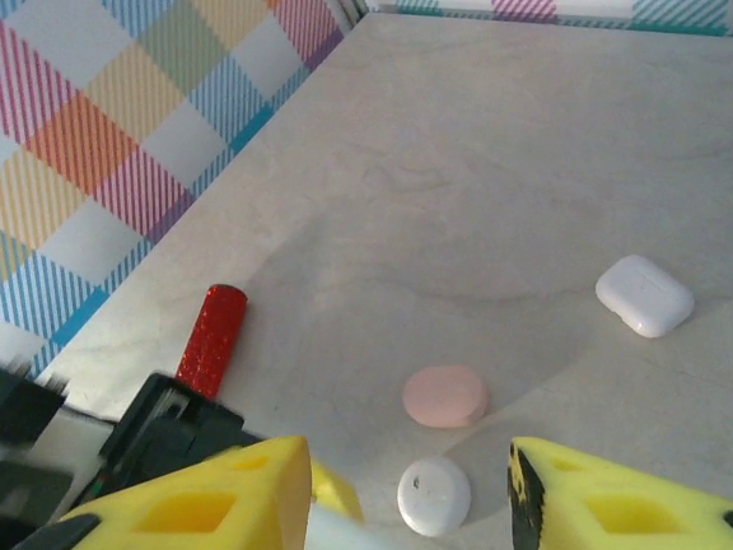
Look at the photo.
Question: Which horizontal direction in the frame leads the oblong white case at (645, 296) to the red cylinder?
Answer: left

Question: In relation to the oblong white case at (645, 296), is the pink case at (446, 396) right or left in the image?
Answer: left

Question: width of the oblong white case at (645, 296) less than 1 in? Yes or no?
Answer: no

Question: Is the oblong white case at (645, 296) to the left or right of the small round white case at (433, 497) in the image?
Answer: right

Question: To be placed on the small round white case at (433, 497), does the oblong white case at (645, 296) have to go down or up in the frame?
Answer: down

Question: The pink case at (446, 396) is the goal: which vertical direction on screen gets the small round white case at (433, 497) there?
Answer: up

